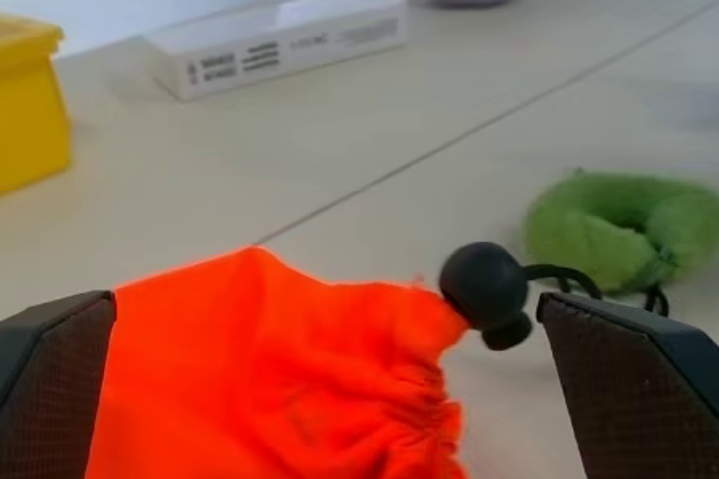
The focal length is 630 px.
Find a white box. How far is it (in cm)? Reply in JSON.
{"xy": [247, 47], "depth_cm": 44.4}
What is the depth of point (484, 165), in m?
0.311
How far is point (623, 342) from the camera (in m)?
0.081
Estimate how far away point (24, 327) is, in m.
0.077
